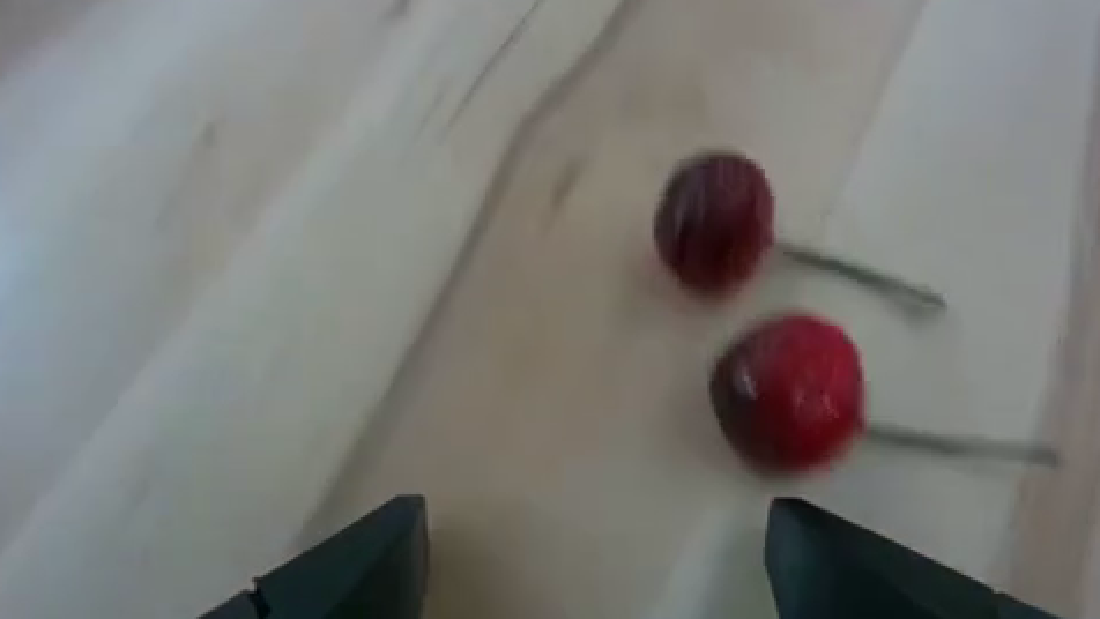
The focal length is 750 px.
is the red cherry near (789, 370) more than 2 in across
Format: JSON
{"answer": false}

camera frame: the location of the red cherry near (789, 370) relative to the stem near (902, 289), as left/right, up/down, forward/back distances? Use inches. Count right and up and forward as positive. Format: JSON
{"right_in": -1.1, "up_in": -0.6, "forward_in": -1.0}

